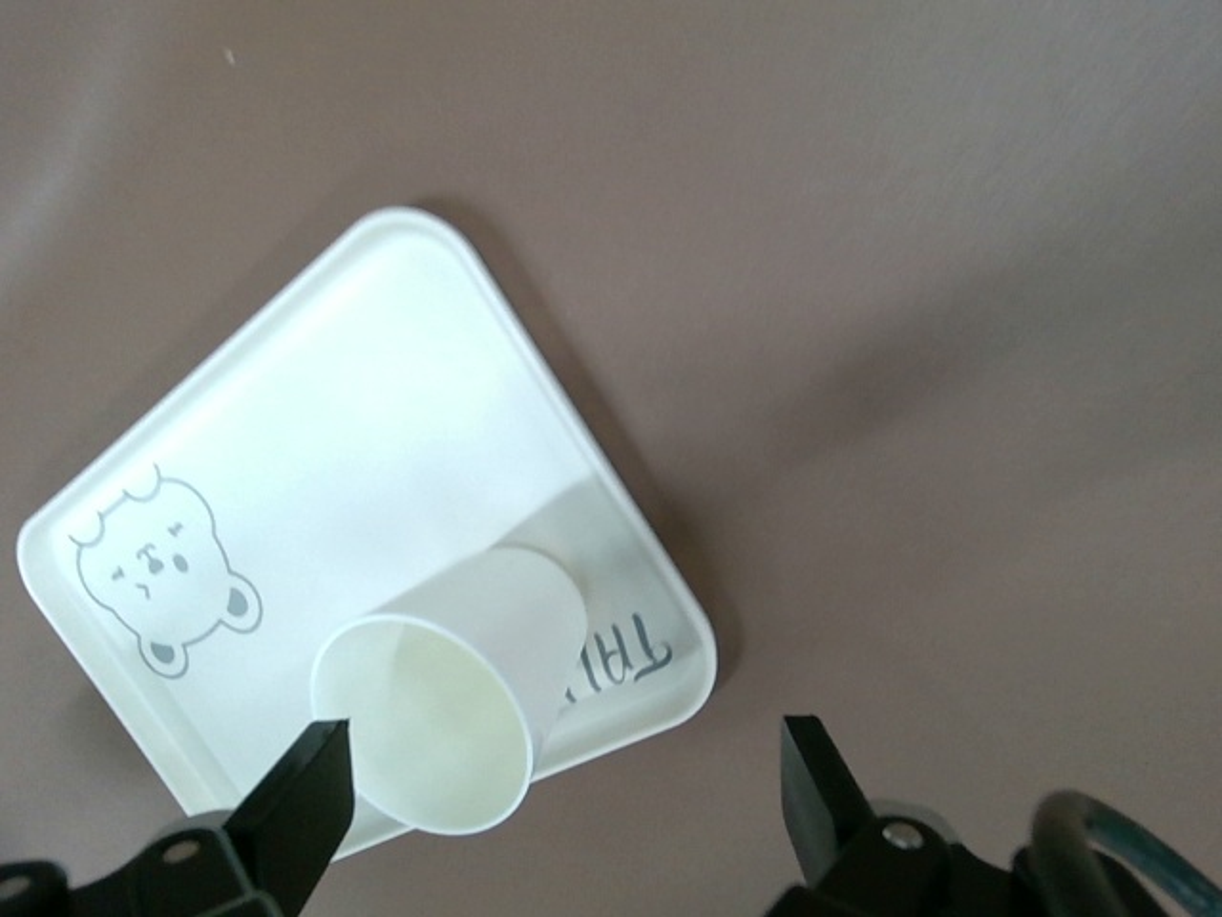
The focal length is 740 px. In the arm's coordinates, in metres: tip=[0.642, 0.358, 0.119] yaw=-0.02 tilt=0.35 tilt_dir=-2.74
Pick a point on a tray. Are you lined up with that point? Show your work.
Tray: at (379, 430)
Going straight down, the gripper lands at: (685, 543)
Gap right in the picture ~ -0.124 m
Gap up in the picture ~ 0.038 m
Picture right, in the arm's axes = (cos(yaw), sin(yaw)) = (cos(-0.02), sin(-0.02)) = (1.000, -0.020)
Picture up, in the arm's axes = (-sin(yaw), cos(yaw)) = (0.020, 1.000)
Move = gap right * picture right + gap up * picture up = -0.124 * (1.000, -0.020) + 0.038 * (0.020, 1.000) = (-0.123, 0.040) m
New position = tip + move = (0.642, 0.358) + (-0.123, 0.040) = (0.519, 0.398) m
Length of the move = sqrt((-0.123)**2 + 0.040**2) = 0.129 m
Lined up (within 0.02 m)? 0.129 >= 0.02, so no
